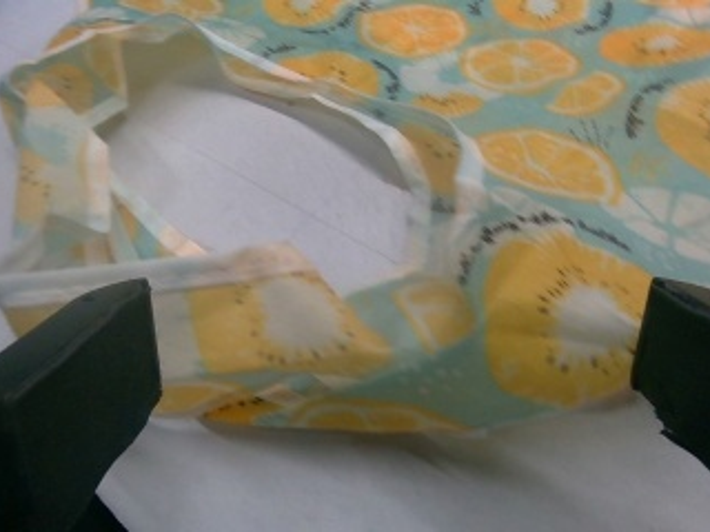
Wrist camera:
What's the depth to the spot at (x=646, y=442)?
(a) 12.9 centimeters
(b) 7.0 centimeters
(a)
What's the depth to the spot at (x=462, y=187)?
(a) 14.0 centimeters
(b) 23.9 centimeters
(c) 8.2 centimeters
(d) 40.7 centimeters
(a)
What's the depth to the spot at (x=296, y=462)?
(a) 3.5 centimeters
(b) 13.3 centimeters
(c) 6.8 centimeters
(b)
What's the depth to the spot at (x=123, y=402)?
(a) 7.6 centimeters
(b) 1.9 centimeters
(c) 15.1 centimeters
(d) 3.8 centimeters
(a)
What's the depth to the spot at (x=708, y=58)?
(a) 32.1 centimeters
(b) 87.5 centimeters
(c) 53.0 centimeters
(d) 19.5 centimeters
(d)
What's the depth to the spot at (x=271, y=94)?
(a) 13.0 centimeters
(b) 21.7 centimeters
(b)
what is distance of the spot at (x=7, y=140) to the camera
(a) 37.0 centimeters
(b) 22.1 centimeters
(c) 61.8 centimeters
(b)
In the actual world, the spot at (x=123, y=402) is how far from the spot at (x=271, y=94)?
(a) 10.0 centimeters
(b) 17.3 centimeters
(b)
